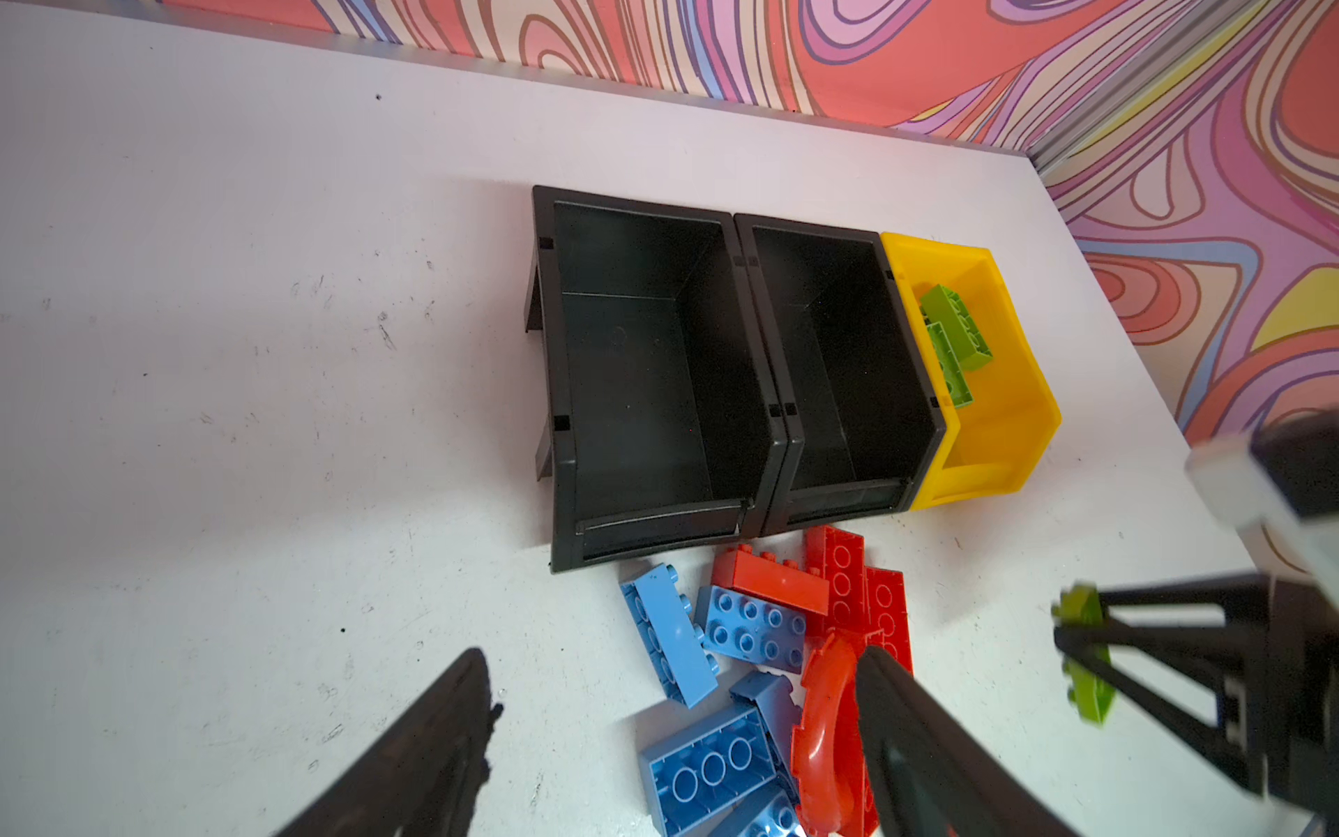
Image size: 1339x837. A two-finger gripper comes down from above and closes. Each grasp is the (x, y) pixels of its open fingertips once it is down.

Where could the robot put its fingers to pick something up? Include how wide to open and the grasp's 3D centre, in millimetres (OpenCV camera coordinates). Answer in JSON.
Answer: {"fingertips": [[632, 656], [702, 609]], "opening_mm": 47, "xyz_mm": [-1, 115, 263]}

